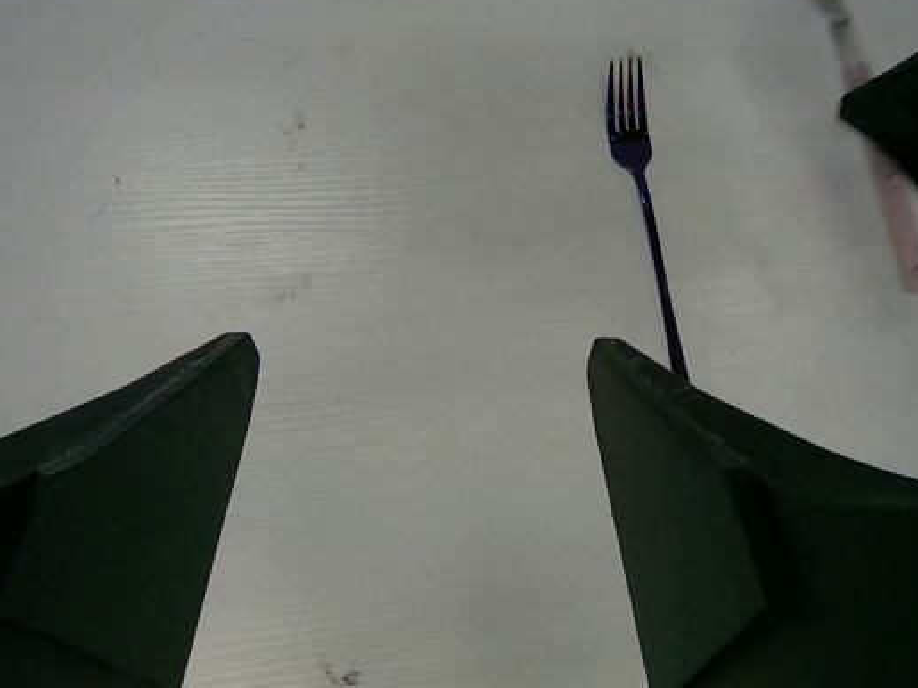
Prompt: how far to the dark purple fork from the fingertips
No need to be exact.
Response: 0.27 meters.

